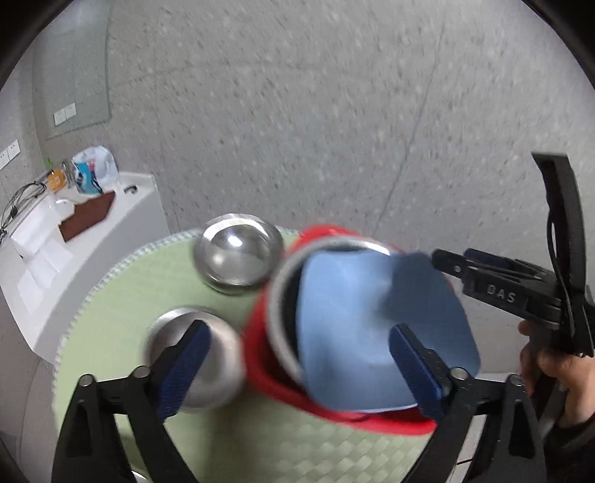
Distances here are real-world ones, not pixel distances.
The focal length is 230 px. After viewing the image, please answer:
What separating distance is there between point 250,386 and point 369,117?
44.8 cm

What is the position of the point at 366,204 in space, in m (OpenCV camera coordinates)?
(0.143, -0.105, 0.445)

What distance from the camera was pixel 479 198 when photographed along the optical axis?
1.125 ft

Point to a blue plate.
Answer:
(357, 331)

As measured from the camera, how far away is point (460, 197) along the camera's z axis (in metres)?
0.360

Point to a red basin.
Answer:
(372,416)

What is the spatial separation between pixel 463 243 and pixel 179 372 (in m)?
0.568

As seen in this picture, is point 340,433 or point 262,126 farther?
point 262,126

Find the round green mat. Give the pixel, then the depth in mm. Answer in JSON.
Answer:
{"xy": [130, 297], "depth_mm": 288}

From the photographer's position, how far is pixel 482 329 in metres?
0.636

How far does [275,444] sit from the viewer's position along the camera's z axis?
0.723 feet

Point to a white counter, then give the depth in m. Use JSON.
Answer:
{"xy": [133, 226], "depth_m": 0.507}

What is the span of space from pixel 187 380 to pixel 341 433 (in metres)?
0.265

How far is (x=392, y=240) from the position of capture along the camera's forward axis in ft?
1.610

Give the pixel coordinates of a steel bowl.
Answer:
(279, 316)

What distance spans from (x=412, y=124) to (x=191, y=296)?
45.1cm

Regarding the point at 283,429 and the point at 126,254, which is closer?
the point at 283,429

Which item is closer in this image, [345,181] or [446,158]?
[446,158]

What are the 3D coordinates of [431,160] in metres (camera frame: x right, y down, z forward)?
(0.242, -0.172, 0.333)

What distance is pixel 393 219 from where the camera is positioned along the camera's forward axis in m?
0.451

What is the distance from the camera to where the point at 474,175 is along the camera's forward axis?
1.038 ft

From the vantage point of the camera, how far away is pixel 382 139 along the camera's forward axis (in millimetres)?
338
